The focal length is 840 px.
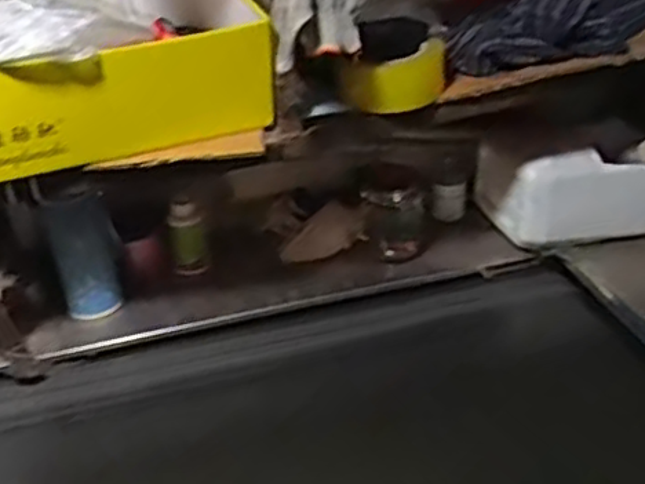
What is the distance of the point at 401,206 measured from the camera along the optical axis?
116.2 centimetres

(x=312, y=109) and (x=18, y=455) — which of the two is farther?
(x=18, y=455)

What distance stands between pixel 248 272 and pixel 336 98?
1.046 ft

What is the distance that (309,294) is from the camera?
3.560ft

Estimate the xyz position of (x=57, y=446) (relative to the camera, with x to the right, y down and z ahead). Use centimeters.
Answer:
(-34.8, 26.8, 109.1)

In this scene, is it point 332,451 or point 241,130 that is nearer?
point 241,130

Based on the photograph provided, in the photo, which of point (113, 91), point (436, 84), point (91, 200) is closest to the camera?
point (113, 91)

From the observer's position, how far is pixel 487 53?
967 mm

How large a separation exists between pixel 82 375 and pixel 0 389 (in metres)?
0.10

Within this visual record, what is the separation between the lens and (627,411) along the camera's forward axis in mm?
920

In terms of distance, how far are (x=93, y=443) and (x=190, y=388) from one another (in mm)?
150

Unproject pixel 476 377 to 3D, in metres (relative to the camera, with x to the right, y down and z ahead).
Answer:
(0.187, 0.164, 1.025)

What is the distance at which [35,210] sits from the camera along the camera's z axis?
3.453 feet

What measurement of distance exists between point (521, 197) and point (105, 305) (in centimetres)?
58.0

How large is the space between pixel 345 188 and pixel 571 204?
317 millimetres

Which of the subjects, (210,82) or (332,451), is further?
(332,451)

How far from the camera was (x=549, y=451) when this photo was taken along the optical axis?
965 millimetres

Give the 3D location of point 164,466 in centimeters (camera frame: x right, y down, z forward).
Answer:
(-21.2, 30.2, 112.2)

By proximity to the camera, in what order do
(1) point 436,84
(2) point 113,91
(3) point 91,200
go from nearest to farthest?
(2) point 113,91
(1) point 436,84
(3) point 91,200

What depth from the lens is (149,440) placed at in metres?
1.12

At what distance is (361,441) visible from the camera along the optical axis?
43.06 inches

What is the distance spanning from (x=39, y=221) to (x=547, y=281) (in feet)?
2.27

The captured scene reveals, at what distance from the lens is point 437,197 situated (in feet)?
4.12
